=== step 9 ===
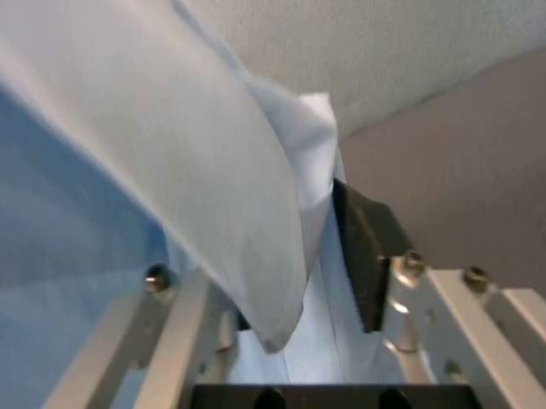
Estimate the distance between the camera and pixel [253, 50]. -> About 356 millimetres.
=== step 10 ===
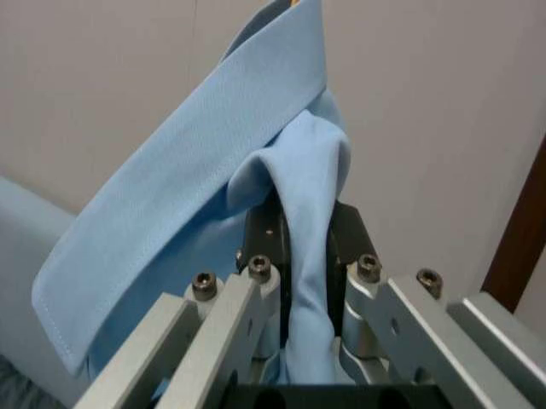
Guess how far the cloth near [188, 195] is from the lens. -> About 128 millimetres.
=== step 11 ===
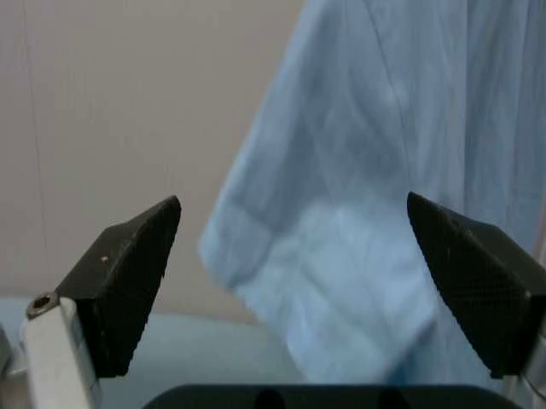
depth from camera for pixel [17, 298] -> About 612 millimetres.
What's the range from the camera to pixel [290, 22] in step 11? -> About 501 millimetres.
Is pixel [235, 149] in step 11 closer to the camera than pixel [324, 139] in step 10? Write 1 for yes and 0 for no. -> 0
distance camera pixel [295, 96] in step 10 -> About 132 millimetres.
